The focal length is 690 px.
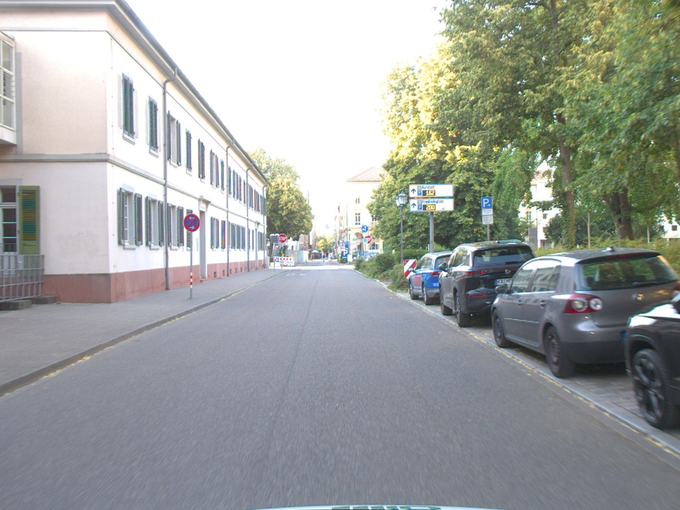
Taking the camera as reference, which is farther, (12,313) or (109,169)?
(109,169)

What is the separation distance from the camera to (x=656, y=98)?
12.3 meters

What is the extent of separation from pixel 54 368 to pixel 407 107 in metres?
53.8

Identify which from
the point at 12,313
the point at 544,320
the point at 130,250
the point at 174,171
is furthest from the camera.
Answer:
the point at 174,171

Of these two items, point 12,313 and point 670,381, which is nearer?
point 670,381

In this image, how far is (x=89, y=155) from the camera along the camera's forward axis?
19812mm

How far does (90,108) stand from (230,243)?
25635 millimetres

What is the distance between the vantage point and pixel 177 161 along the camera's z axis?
95.1 ft

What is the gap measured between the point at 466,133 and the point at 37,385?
17131 millimetres

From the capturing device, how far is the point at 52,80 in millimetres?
19820

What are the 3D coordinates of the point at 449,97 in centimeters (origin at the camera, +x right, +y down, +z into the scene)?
(350, -478, 2186)

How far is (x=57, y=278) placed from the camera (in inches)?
781

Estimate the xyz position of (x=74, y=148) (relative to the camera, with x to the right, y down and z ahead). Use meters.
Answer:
(-7.64, -2.93, 19.85)

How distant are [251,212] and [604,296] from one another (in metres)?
51.0

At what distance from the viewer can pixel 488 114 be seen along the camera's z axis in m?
19.8

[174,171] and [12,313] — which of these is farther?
[174,171]

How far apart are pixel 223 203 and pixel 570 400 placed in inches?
1415

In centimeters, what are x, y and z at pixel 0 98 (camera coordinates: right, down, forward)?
(-991, -434, 2016)

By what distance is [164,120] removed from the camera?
26.7 meters

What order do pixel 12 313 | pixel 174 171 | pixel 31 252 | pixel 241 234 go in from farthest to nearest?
pixel 241 234, pixel 174 171, pixel 31 252, pixel 12 313

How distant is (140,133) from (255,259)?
36.9 metres

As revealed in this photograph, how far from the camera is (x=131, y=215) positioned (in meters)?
22.6

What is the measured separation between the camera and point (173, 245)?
28.8 m
